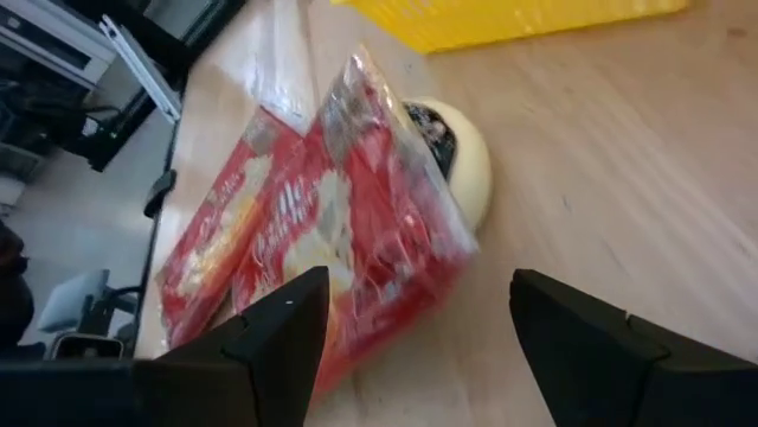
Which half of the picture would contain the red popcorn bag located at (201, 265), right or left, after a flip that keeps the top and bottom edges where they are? Right.
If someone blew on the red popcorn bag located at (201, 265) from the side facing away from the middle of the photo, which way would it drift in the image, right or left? Right.
